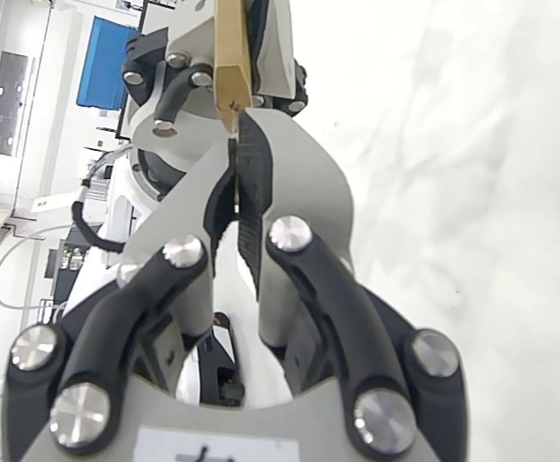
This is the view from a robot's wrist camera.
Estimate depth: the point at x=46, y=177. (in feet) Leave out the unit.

20.5

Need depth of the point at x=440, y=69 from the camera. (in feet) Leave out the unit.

0.9

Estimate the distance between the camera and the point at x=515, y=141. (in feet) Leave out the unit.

0.8

